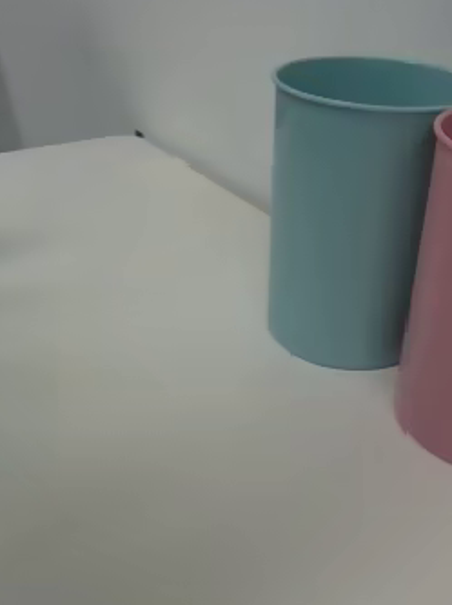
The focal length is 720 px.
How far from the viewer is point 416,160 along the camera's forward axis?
521 millimetres

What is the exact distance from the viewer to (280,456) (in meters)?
0.514

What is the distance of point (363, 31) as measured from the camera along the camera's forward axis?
2.338ft

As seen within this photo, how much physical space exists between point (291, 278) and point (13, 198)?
46.9 cm

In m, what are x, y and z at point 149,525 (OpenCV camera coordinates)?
(-0.050, 0.146, 0.454)

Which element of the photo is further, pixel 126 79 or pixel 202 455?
pixel 126 79

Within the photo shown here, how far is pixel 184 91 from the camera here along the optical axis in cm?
102.5

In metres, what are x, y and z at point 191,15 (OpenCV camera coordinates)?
(-0.043, -0.360, 0.963)

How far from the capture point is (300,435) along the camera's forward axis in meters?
0.537

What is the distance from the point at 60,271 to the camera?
0.765 metres

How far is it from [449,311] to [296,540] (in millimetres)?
180

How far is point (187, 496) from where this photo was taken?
478mm

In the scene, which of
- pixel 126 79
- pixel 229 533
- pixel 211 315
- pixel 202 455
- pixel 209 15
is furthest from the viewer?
pixel 126 79

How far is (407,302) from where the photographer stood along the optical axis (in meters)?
0.586

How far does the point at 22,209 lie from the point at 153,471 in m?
0.503

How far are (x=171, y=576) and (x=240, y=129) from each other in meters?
0.643

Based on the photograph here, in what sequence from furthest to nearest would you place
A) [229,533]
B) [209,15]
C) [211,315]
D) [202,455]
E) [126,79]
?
1. [126,79]
2. [209,15]
3. [211,315]
4. [202,455]
5. [229,533]

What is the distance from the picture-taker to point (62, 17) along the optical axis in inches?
51.63

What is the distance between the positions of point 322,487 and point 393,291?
177 millimetres

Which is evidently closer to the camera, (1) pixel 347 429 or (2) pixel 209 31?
(1) pixel 347 429

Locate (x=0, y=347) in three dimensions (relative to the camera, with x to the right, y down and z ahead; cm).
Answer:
(-19.8, 4.1, 63.7)

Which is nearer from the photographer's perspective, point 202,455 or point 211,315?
point 202,455

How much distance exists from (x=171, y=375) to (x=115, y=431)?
0.279ft
